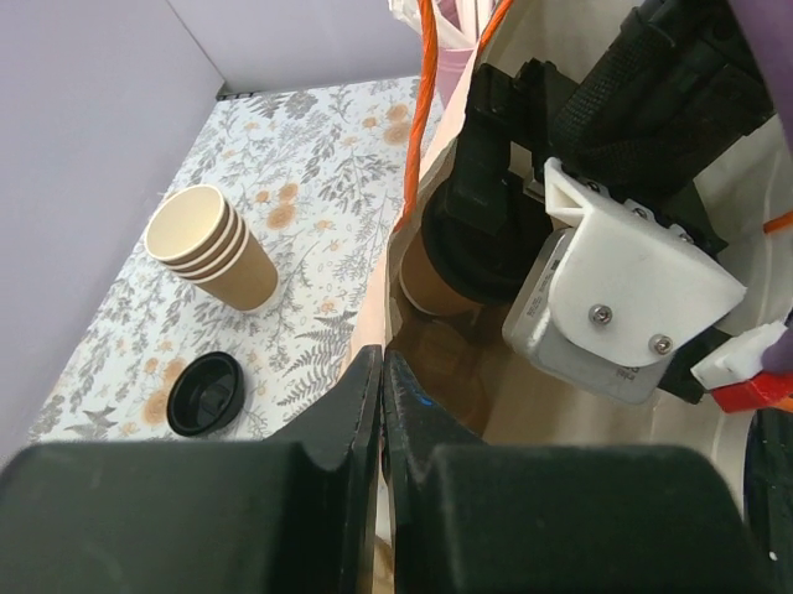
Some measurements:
**Say how far the tool tip is from the black lid. Report lengths in mm.**
404 mm

